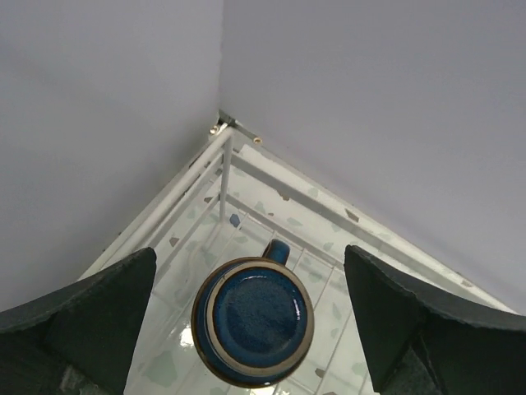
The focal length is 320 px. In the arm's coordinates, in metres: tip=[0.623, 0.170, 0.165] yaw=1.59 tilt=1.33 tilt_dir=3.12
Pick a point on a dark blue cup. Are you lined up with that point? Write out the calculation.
Dark blue cup: at (254, 321)
Going straight down, the gripper lands at: (247, 260)
Error right in the image ≈ 0.004 m
Error up in the image ≈ -0.029 m
Image right, in the arm's axes = (cos(yaw), sin(yaw)) = (cos(1.59), sin(1.59)) = (-0.019, 1.000)
Image up, in the arm's axes = (-sin(yaw), cos(yaw)) = (-1.000, -0.019)
Move = error right × image right + error up × image up = 0.004 × (-0.019, 1.000) + (-0.029) × (-1.000, -0.019) = (0.029, 0.005) m
Goal = tip + move = (0.623, 0.170) + (0.029, 0.005) = (0.652, 0.175) m
Distance to move = √(0.029² + 0.005²) = 0.029 m
Lined up (within 0.02 m)? 0.029 ≥ 0.02, so no
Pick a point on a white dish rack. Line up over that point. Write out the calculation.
White dish rack: at (226, 152)
Going straight down, the gripper lands at: (247, 260)
Error right in the image ≈ -0.014 m
Error up in the image ≈ 0.072 m
Image right, in the arm's axes = (cos(yaw), sin(yaw)) = (cos(1.59), sin(1.59)) = (-0.019, 1.000)
Image up, in the arm's axes = (-sin(yaw), cos(yaw)) = (-1.000, -0.019)
Move = error right × image right + error up × image up = -0.014 × (-0.019, 1.000) + 0.072 × (-1.000, -0.019) = (-0.072, -0.015) m
Goal = tip + move = (0.623, 0.170) + (-0.072, -0.015) = (0.551, 0.155) m
Distance to move = √((-0.072)² + (-0.015)²) = 0.074 m
Lined up before moving (within 0.02 m)? 0.074 ≥ 0.02, so no
